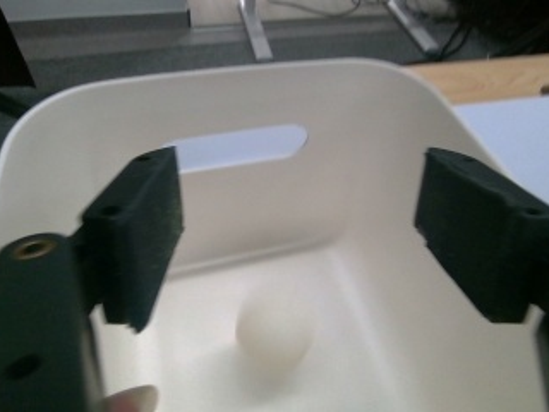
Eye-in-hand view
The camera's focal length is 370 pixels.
Quick one: depth of the white bin located at (299, 229)? Report lengths in cm. No need to be exact. Say it as you would aloud. Twenty-seven centimetres
gripper aperture needed for the white ball located at (275, 327)? Report lengths in cm. No need to be exact. Say it as you would aloud. Five centimetres
